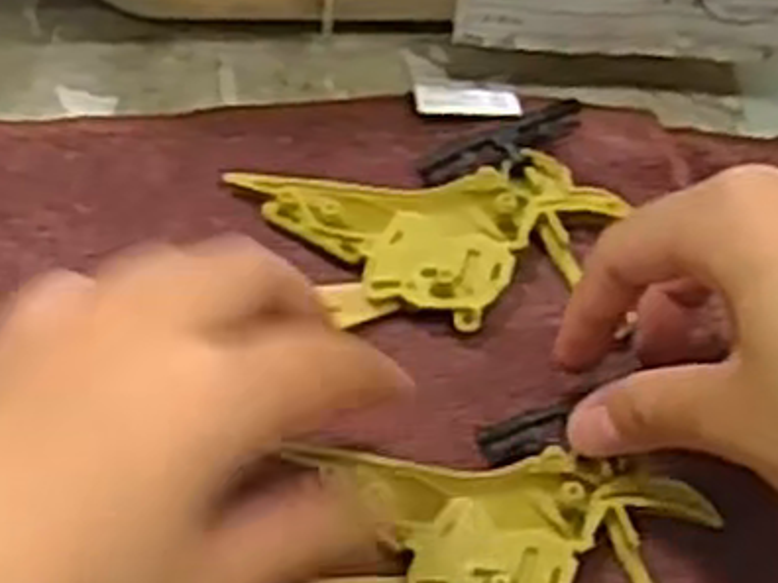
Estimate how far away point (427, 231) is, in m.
0.388
